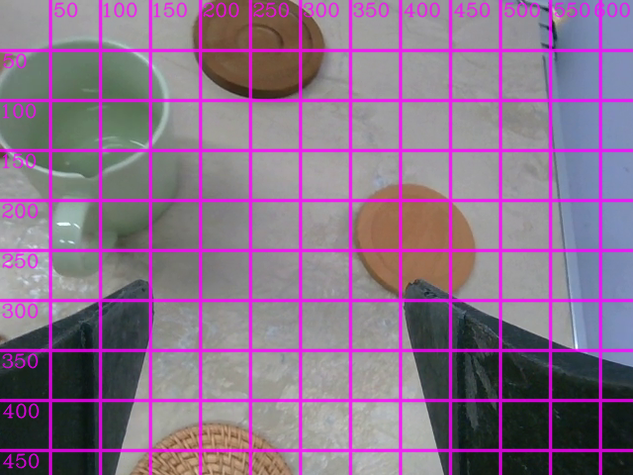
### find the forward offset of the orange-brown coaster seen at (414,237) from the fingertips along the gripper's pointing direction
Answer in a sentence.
Along the tool axis, the orange-brown coaster seen at (414,237) sits beyond the tool tip by 11.6 centimeters.

